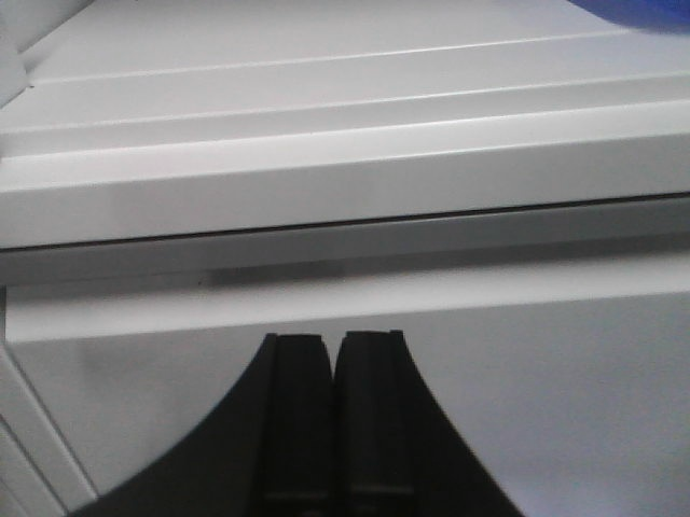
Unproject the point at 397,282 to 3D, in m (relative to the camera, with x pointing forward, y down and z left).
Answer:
(0.216, 0.019, -0.026)

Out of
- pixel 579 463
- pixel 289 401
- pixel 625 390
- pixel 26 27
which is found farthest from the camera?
pixel 26 27

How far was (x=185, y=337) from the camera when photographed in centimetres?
21.8

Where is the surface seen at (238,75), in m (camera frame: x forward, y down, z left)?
(0.228, -0.068, 0.040)

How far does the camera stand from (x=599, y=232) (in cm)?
19.4

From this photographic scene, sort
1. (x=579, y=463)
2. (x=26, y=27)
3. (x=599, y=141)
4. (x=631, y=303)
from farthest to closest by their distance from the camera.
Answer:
(x=26, y=27), (x=579, y=463), (x=631, y=303), (x=599, y=141)

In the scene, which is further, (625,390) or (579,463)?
(579,463)

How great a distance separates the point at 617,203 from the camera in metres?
0.19

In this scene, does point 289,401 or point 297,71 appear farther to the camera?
point 297,71

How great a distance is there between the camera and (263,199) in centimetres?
18.0

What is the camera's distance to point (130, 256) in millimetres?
196

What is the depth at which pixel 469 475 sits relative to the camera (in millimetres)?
72

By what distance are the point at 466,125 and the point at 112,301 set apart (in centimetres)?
15.4

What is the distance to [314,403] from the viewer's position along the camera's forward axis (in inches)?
3.49

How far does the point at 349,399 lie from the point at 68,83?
8.40 inches

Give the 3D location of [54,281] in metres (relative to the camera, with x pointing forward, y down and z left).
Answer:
(0.202, 0.018, 0.105)

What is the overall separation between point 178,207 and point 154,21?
0.597ft

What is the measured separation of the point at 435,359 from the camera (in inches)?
8.91

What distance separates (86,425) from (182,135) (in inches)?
5.82

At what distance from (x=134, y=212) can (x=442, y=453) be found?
140 mm

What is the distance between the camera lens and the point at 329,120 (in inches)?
7.52

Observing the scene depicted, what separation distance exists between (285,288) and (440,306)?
0.207 feet

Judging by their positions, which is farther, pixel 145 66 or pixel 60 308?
pixel 145 66
